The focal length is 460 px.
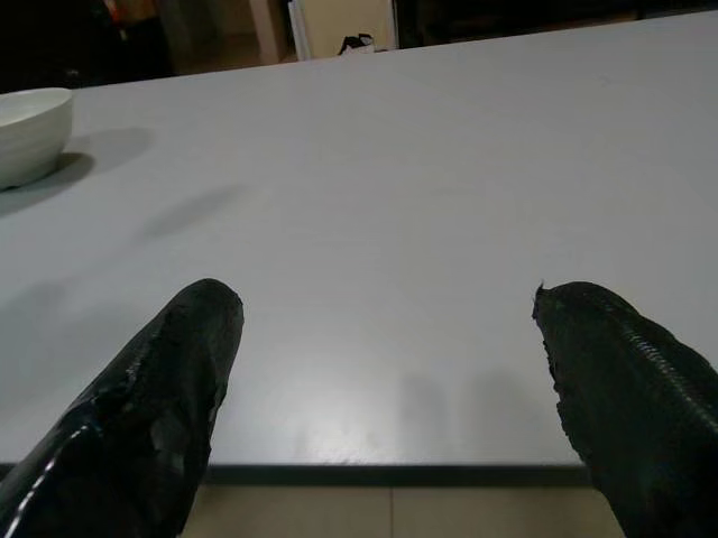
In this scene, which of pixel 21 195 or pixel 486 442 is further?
pixel 21 195

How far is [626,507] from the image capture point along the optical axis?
0.07 m

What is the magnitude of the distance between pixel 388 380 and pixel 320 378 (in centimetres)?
2.9

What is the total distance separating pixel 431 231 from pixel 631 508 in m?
0.21

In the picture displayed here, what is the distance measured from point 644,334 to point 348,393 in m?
0.13

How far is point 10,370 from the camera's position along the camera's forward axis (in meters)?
0.22

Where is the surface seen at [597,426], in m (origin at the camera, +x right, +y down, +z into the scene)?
(0.040, 0.027, 0.076)

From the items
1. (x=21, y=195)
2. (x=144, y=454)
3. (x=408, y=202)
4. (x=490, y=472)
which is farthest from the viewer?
(x=21, y=195)

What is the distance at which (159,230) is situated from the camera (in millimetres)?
316

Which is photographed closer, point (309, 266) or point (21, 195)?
point (309, 266)

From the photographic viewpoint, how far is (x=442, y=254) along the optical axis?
0.25 meters

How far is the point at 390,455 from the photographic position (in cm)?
16.0

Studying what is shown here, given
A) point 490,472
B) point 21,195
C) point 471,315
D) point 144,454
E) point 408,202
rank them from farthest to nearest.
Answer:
point 21,195
point 408,202
point 471,315
point 490,472
point 144,454

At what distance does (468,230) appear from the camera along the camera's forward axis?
0.27 meters

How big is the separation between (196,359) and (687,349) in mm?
77

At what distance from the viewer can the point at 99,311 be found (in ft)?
0.82

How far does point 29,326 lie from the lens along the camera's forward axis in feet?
0.81

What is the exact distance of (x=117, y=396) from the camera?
2.40 inches

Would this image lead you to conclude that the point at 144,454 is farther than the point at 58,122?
No

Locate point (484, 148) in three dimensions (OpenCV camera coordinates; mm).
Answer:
(96, -90, 354)

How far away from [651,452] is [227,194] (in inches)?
12.86

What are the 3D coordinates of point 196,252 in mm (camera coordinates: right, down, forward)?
(-103, -7, 286)

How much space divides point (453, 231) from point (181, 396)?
8.55 inches
